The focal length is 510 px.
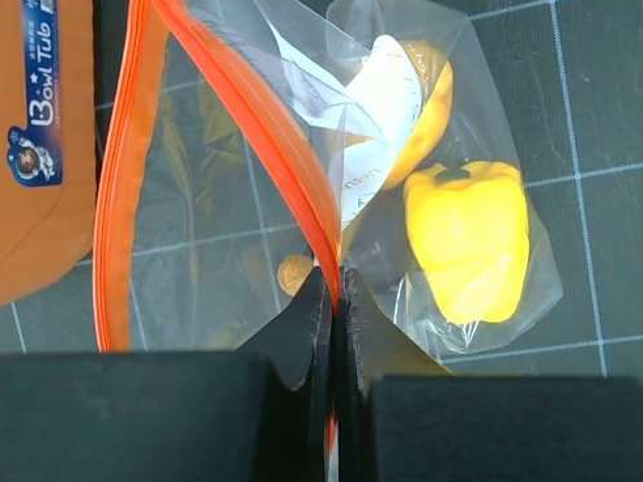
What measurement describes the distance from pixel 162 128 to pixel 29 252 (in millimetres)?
119

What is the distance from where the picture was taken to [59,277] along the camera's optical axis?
1.177 feet

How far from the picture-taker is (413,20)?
314mm

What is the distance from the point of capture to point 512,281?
0.963 feet

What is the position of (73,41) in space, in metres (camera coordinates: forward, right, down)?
(0.314, -0.152, -0.123)

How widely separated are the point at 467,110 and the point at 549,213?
84mm

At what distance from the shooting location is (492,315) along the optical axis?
0.304 meters

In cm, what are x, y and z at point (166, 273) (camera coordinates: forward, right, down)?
(37.8, -11.2, 2.3)

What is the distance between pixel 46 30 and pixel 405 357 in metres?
0.298

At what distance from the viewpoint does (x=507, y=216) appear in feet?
0.937

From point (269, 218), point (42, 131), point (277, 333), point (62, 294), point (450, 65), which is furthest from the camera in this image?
point (62, 294)

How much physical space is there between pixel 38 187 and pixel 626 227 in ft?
1.150

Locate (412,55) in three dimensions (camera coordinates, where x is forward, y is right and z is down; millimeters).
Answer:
(309, 56, -115)

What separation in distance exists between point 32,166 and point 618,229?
347mm

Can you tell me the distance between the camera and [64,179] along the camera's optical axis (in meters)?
0.315

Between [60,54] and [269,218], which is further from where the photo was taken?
[269,218]

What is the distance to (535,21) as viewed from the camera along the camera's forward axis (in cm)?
30.0

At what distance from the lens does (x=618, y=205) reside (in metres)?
0.308

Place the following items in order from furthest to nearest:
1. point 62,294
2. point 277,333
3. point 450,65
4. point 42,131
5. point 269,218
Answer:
point 62,294 → point 269,218 → point 450,65 → point 42,131 → point 277,333

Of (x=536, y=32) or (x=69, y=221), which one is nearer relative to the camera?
(x=536, y=32)

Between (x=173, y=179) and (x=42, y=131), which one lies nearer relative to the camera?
(x=42, y=131)

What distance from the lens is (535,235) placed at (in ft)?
1.054

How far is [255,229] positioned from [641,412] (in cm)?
33.4
